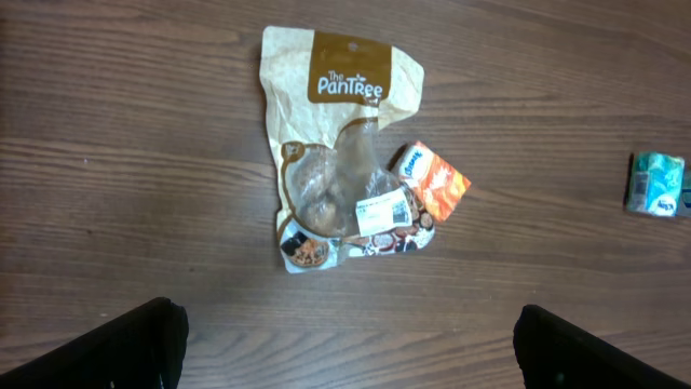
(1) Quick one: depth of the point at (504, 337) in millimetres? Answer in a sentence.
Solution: The point at (504, 337) sits about 401 millimeters away.
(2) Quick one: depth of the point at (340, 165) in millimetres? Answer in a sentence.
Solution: The point at (340, 165) sits about 314 millimeters away.
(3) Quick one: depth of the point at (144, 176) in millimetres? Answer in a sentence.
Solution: The point at (144, 176) sits about 310 millimeters away.
